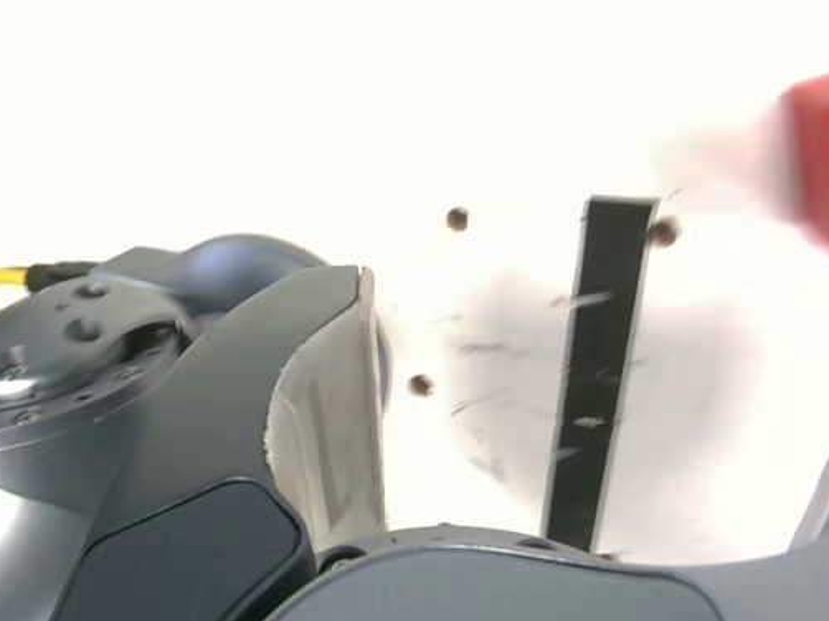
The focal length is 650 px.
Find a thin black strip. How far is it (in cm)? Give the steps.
Position in the image: (615, 222)
Edge pixels: (567, 365), (622, 375)
Size in pixels = √((622 - 567)² + (375 - 365)²) = 56 px
True size ≈ 1.9 cm
Depth = focal length · true size / size in pixels = 650 · 1.9 / 56 = 22.1 cm
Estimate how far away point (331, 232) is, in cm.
23.5
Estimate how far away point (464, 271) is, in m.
0.225
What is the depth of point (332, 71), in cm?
21.0
